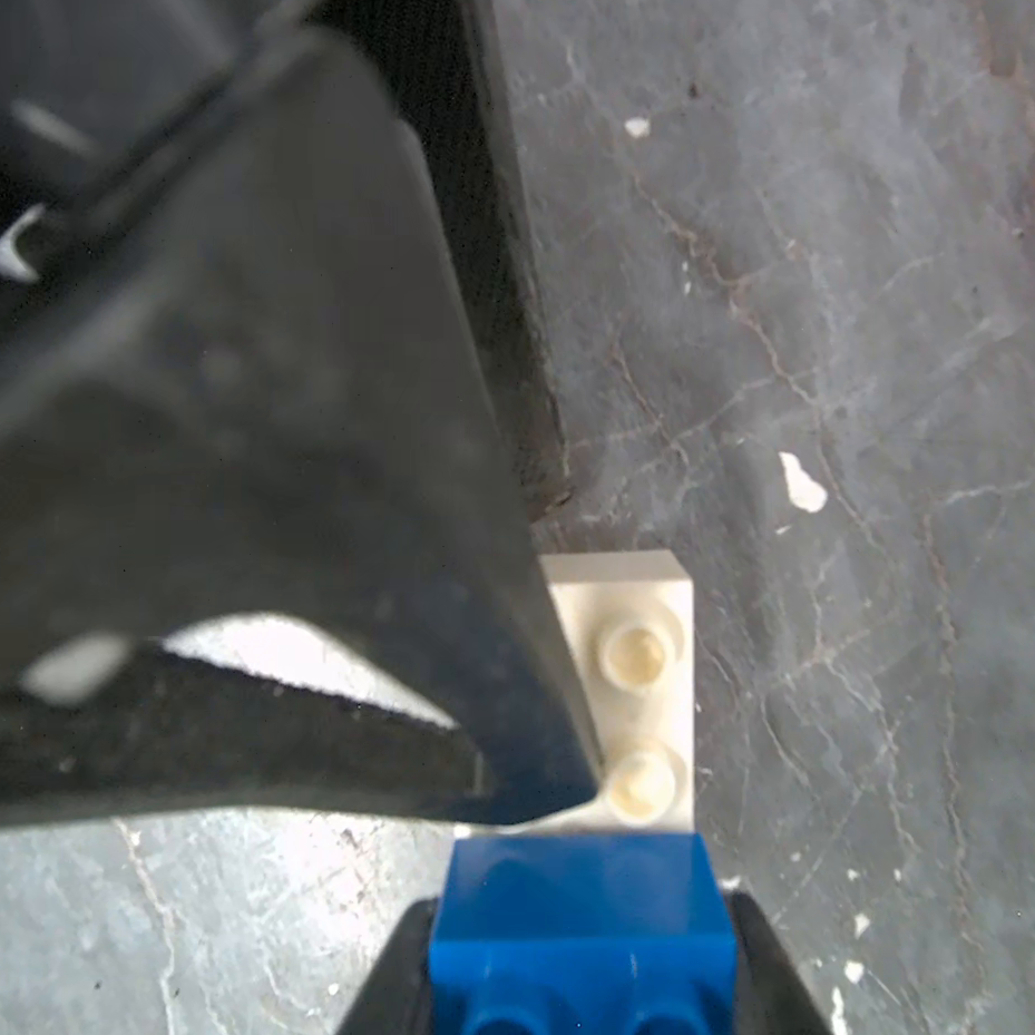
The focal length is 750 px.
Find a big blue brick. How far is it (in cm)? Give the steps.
Pixel: (579, 949)
Edge pixels: (433, 1007), (732, 1007)
Span in the image = 732 - 433 = 299 px
Real span ≈ 3.1 cm
Depth = focal length × real span / span in the image = 750 × 3.1 / 299 = 7.8 cm
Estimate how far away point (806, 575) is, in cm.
13.6
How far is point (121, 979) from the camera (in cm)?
13.9
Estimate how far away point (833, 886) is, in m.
0.14
